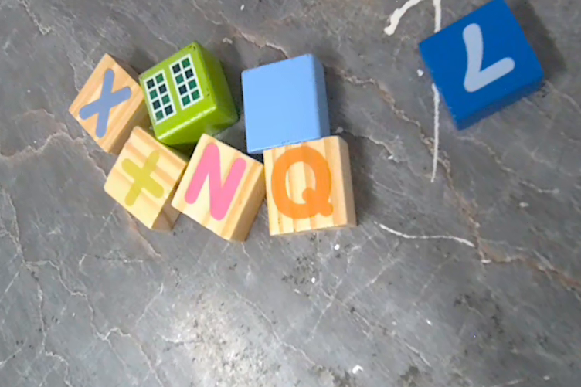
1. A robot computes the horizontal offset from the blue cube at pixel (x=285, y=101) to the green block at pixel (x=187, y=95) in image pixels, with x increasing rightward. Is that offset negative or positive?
negative
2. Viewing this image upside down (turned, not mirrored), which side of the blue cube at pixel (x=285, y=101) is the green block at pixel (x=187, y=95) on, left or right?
right
